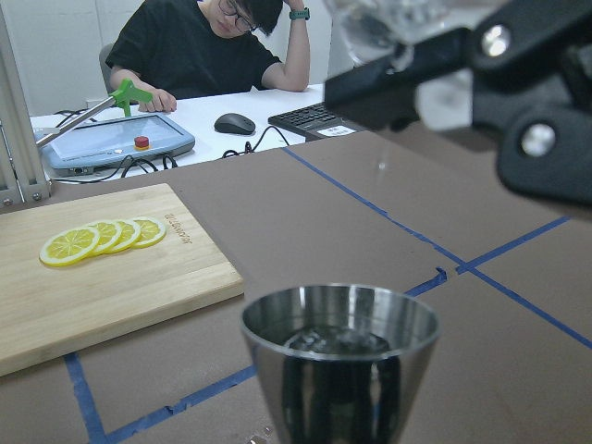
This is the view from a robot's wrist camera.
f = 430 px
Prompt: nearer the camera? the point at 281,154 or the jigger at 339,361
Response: The jigger at 339,361 is closest.

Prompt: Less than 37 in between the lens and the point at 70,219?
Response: yep

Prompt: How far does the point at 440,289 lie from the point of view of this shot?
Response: I'd say 0.45 m.

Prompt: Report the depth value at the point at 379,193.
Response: Somewhere near 0.63 m.

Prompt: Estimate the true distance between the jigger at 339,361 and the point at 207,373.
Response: They're about 0.28 m apart.

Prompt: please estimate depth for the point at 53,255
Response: About 0.42 m from the camera.

